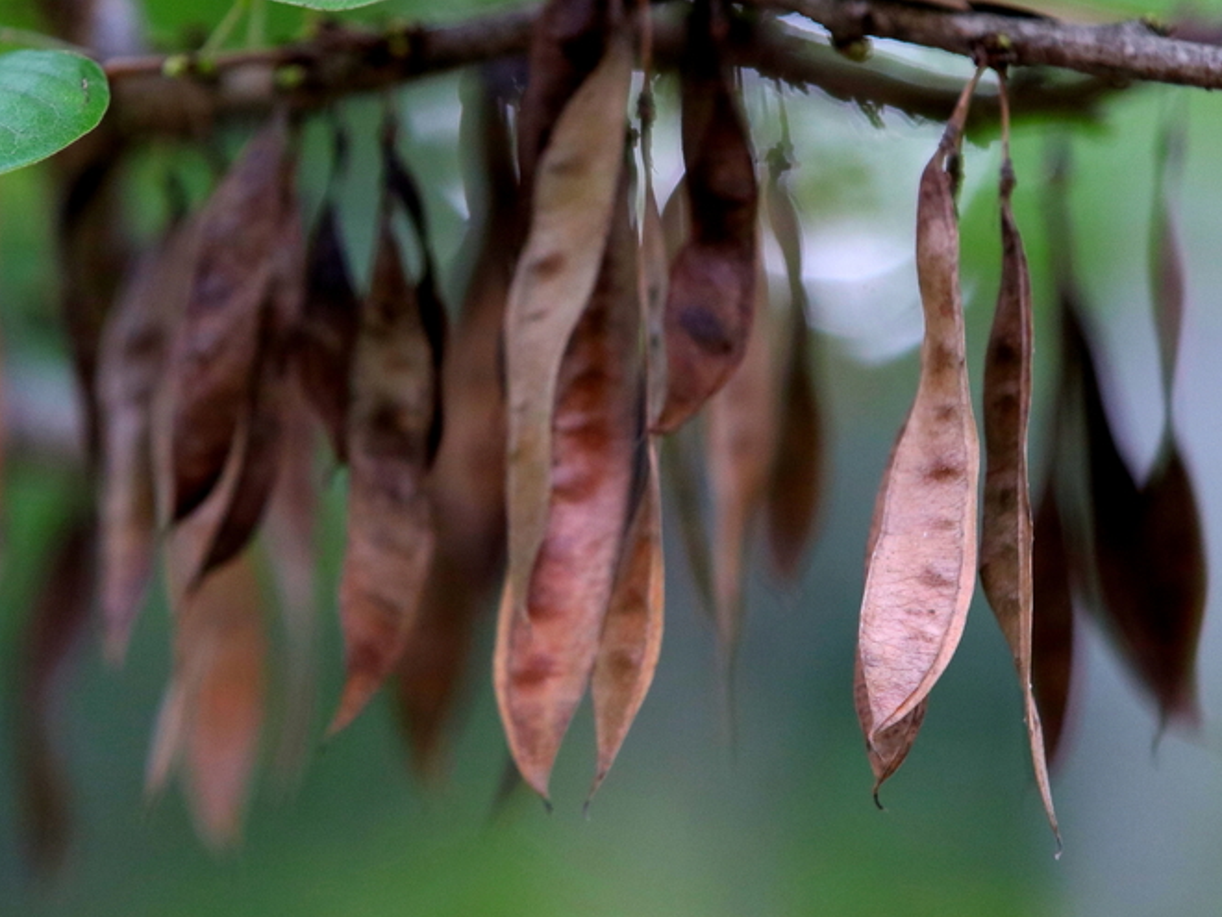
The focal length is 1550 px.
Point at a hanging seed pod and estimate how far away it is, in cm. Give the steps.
Location: (1011, 464)
Endpoints: (1000, 80), (1056, 836)
Size in the image = √((1056 − 1000)² + (836 − 80)²) = 758 px
Physical size ≈ 8.8 cm
Distance from the camera = focal length × physical size ÷ size in the image = 1550 × 8.8 ÷ 758 = 18.0 cm
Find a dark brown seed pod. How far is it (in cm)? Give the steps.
Location: (710, 230)
Endpoints: (684, 423), (721, 4)
Size in the image = √((721 − 684)² + (423 − 4)²) = 421 px
Physical size ≈ 5.7 cm
Distance from the camera = focal length × physical size ÷ size in the image = 1550 × 5.7 ÷ 421 = 21.0 cm
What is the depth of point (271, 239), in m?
0.24
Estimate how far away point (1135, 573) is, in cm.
22.9
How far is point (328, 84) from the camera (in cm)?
25.0
